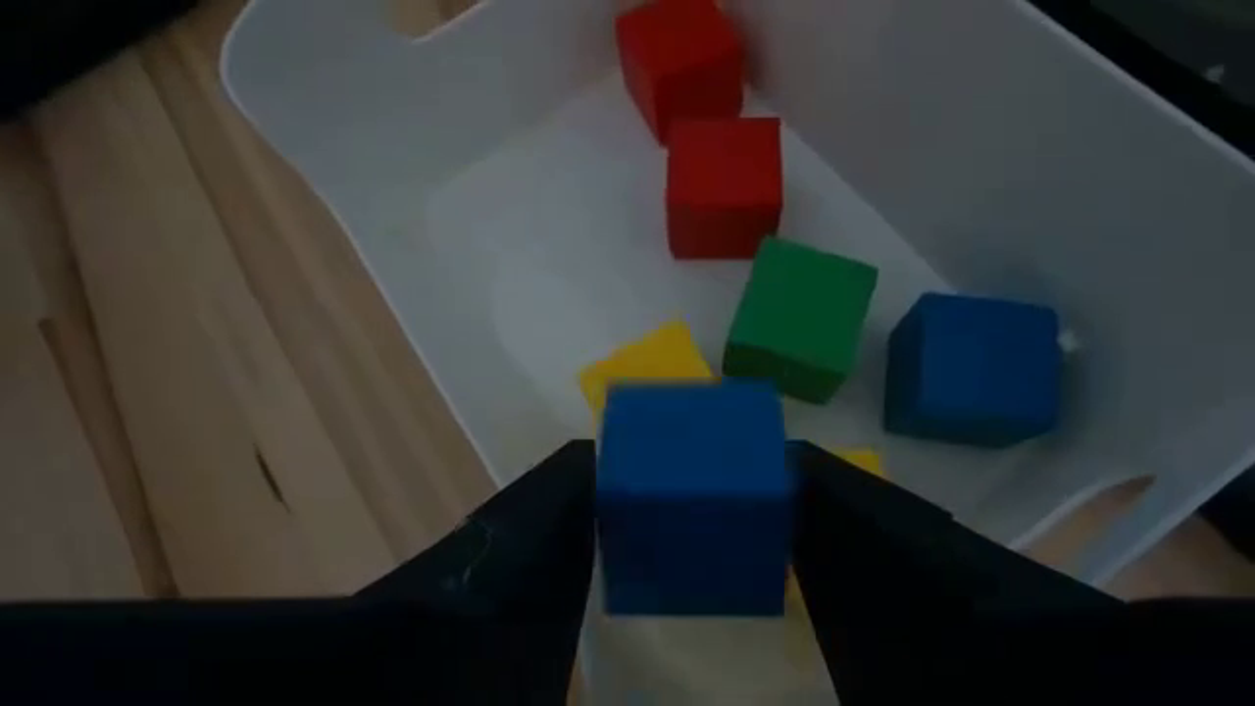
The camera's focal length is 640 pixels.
Q1. As seen in the frame, should the brick located at [799, 320] be carried up or down to reach the small blue cube located at [695, 471]?
A1. Down

Q2. Does sliding the small blue cube located at [695, 471] across to the brick located at [799, 320] bring it closer to the camera or take it farther from the camera?
A2. Farther

Q3. Is the red block located at [726, 173] less wide than 1 centimeter? Reply YES or NO.
A3. NO

Q4. Which way does the red block located at [726, 173] need to move relative to the camera to reach the small blue cube located at [695, 471], farther or closer?
A4. Closer

Q5. Considering only the image's vertical axis, to reach the small blue cube located at [695, 471], which way does the red block located at [726, 173] need to move?
A5. Down

Q6. Is the small blue cube located at [695, 471] wider than a width of 1 centimeter? Reply YES or NO.
A6. YES

